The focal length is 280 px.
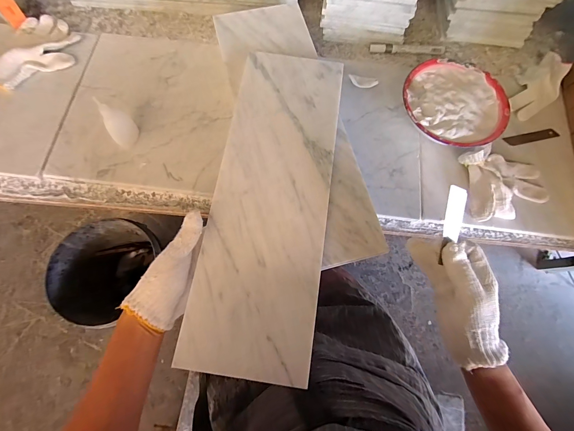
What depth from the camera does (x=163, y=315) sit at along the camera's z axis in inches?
12.61

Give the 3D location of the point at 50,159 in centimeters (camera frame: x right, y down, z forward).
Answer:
(-38.7, -9.2, 45.5)

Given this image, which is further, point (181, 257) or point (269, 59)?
point (269, 59)

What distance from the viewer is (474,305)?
0.281m

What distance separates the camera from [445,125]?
43.9cm

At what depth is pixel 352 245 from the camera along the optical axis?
365mm

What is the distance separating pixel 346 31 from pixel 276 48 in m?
0.167

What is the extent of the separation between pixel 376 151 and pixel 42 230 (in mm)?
1498

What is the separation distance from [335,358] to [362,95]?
1.429 feet

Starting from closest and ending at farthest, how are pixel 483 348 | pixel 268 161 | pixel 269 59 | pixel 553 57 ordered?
pixel 483 348
pixel 268 161
pixel 269 59
pixel 553 57

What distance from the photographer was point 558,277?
1.122m

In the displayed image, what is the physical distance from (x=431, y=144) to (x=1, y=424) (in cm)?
171.6

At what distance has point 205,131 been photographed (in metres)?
0.478

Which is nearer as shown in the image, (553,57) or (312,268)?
(312,268)

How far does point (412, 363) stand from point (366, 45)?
0.587 metres

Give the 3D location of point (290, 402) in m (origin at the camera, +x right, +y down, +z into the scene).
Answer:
(0.004, 0.218, 0.324)

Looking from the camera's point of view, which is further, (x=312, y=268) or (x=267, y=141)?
(x=267, y=141)

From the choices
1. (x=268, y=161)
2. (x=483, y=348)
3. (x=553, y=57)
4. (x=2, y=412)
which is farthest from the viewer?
(x=2, y=412)

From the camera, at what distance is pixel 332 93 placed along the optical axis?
1.392 feet

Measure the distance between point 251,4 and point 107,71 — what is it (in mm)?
299

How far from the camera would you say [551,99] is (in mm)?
506

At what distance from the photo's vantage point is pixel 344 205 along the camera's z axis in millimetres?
380

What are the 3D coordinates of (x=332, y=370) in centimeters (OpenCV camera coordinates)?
(5.8, 19.8, 35.7)
